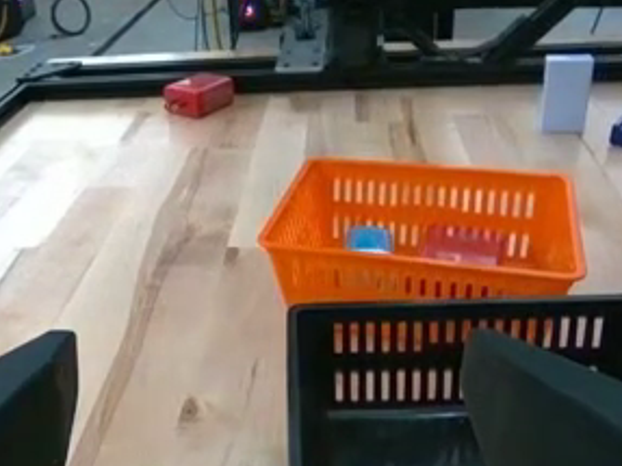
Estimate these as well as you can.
- please estimate depth for the black tray at (399, 456)
(Unit: millimeters) No need to be exact. Digits only.
= 309
- What's the range from the camera to the surface at (178, 460)? (Unit: millimeters) No need to be exact. Digits only.
= 306
- Of the two, the surface at (514, 40) and the surface at (532, 198), which one is farther back?
= surface at (514, 40)
- The surface at (252, 154) closer than the surface at (501, 50)?
= Yes.
